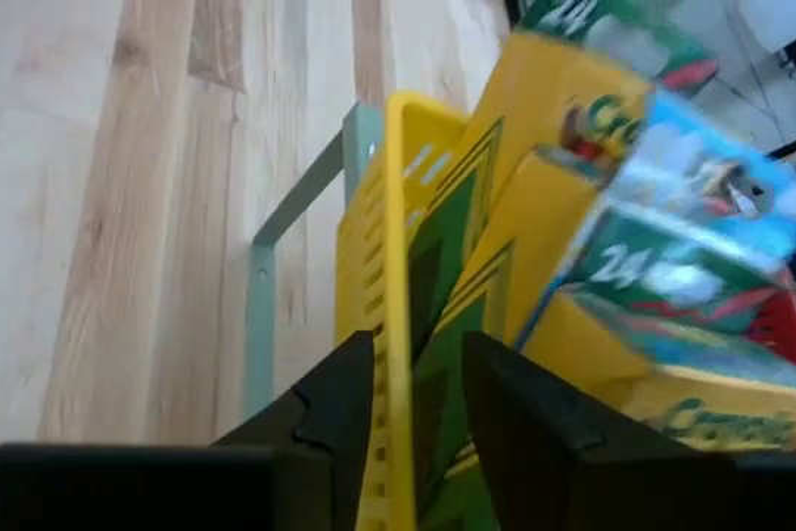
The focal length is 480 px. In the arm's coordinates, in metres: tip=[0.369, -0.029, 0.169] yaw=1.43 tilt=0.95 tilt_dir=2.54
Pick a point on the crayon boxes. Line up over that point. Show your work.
Crayon boxes: pixel (609, 266)
Going straight down, the gripper lands at: (210, 434)
Offset right in the picture ≈ 0.021 m
Offset up in the picture ≈ 0.012 m
Picture right, in the arm's axes = (cos(yaw), sin(yaw)) = (cos(1.43), sin(1.43)) = (0.140, 0.990)
Picture up, in the arm's axes = (-sin(yaw), cos(yaw)) = (-0.990, 0.140)
Move = offset right * picture right + offset up * picture up = 0.021 * (0.140, 0.990) + 0.012 * (-0.990, 0.140) = (-0.009, 0.022) m
New position = tip + move = (0.369, -0.029) + (-0.009, 0.022) = (0.360, -0.007) m
Length of the move = sqrt((-0.009)^2 + 0.022^2) = 0.024 m
Lined up before moving (within 0.02 m)? 0.024 >= 0.02, so no
